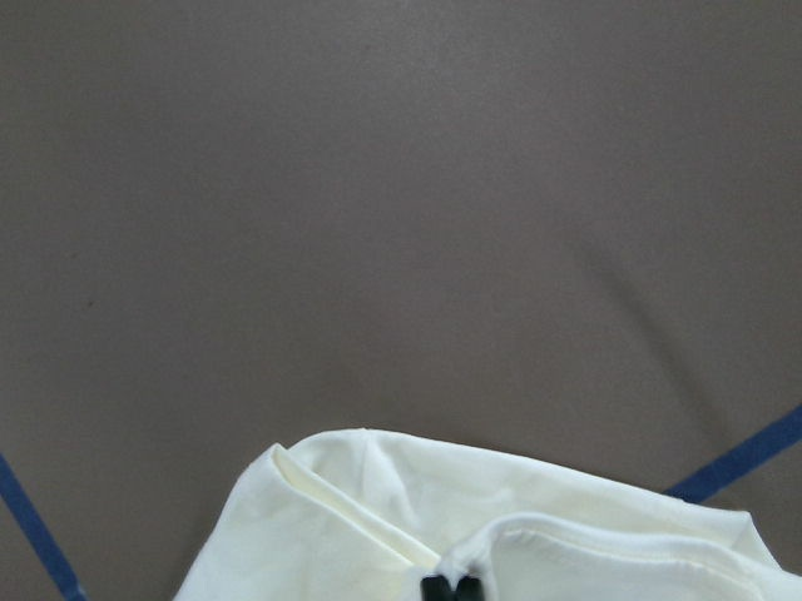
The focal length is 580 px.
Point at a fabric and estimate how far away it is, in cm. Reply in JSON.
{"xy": [346, 513], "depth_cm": 20.7}
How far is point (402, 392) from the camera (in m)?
0.221
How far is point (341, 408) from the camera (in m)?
0.224
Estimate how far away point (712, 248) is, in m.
0.207
